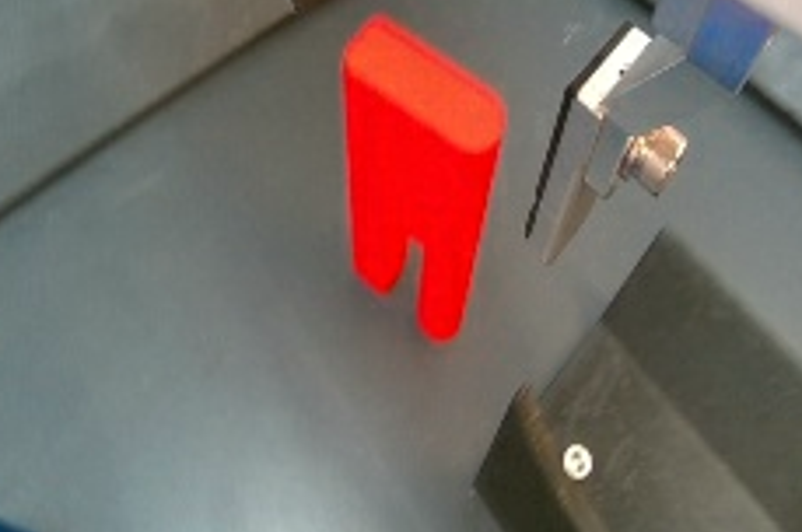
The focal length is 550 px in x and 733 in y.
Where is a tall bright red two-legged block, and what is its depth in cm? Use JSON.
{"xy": [425, 134], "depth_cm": 16.3}
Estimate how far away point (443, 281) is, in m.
0.206
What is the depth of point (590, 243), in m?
0.261
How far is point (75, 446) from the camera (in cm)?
21.8
